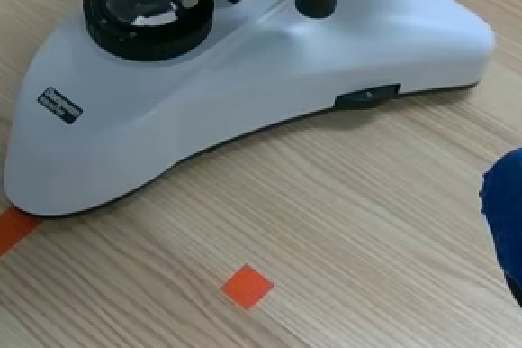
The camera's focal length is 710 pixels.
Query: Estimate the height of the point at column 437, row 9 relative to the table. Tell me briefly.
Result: It's 5.2 centimeters up.
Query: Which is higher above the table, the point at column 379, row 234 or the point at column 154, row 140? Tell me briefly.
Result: It's the point at column 154, row 140.
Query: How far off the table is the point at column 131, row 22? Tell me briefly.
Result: It's 8.7 centimeters up.
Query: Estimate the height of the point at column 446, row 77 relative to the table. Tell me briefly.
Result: It's 2.1 centimeters up.
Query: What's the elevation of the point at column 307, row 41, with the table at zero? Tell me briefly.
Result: It's 5.9 centimeters up.
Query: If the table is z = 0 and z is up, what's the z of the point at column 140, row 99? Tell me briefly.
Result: It's 6.5 centimeters up.
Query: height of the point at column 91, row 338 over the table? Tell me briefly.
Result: Its height is 0.0 centimeters.
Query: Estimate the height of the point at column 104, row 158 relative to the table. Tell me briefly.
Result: It's 4.5 centimeters up.
